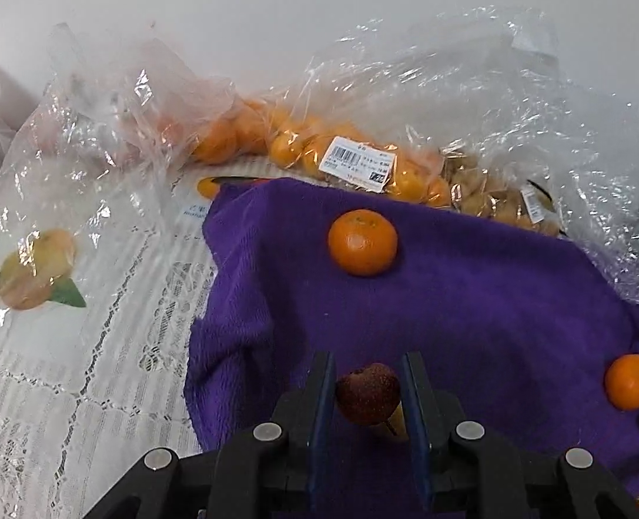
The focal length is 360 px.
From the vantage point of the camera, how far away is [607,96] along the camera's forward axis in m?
0.214

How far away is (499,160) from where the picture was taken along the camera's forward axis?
1.000 ft

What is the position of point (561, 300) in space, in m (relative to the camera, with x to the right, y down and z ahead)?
(0.196, 0.032, 0.245)

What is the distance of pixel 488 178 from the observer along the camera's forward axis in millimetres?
306

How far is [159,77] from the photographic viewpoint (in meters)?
0.223

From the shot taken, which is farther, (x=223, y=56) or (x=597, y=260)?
(x=223, y=56)

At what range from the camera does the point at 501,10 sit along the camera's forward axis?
21.2 centimetres

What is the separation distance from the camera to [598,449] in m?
0.144

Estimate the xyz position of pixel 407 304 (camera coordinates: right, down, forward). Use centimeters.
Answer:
(5.2, 2.7, 21.1)

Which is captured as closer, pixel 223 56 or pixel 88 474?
pixel 88 474

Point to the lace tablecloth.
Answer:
(49,392)

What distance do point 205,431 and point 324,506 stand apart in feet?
0.181

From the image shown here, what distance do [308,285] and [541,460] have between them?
157mm

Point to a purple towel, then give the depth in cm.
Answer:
[490,310], 22.2 cm

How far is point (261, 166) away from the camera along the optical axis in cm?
31.6

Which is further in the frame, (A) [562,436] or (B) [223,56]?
(B) [223,56]

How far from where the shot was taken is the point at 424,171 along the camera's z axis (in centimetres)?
29.8

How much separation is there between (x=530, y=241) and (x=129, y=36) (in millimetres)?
452

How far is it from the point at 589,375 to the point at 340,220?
0.199 meters

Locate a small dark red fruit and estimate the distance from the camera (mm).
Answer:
[368, 392], 108 mm
